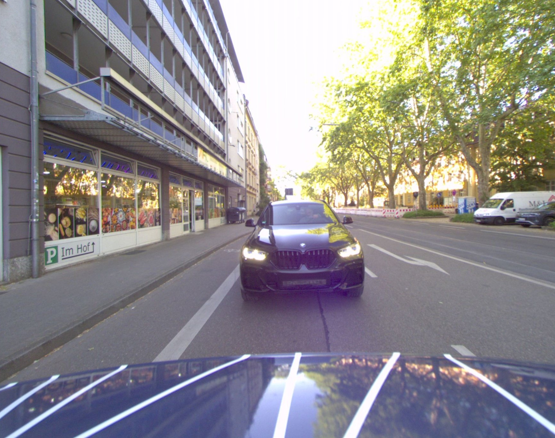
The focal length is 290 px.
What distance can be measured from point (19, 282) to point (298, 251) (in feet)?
17.6

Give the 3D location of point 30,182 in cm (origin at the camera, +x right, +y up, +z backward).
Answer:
(-463, 71, -586)

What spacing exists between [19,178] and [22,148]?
561 mm

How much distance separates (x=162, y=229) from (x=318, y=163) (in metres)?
63.5

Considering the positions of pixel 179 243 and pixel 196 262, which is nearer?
pixel 196 262

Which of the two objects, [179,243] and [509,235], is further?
[509,235]

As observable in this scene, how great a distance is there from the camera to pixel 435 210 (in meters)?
39.2

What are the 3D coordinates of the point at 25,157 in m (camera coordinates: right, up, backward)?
(-4.72, 1.17, -5.85)

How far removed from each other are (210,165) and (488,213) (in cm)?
1883

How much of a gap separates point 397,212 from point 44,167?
113ft

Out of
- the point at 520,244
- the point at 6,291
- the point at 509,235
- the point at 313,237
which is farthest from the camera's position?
the point at 509,235

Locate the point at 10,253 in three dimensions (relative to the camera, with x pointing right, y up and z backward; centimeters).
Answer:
(-477, -61, -566)

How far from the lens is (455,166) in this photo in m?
44.7

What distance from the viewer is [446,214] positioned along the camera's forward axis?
37.6m

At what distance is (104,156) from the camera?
8.60 meters

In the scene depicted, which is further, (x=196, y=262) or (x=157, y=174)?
(x=157, y=174)

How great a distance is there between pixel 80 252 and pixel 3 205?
7.70 feet

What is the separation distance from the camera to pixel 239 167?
3230cm

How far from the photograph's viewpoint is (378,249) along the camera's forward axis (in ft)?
34.0

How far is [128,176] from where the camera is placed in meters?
11.6

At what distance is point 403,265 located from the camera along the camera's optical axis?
761 centimetres

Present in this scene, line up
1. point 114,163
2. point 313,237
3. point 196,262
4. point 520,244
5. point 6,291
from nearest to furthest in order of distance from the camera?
point 313,237 < point 6,291 < point 196,262 < point 114,163 < point 520,244

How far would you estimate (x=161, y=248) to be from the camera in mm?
11336
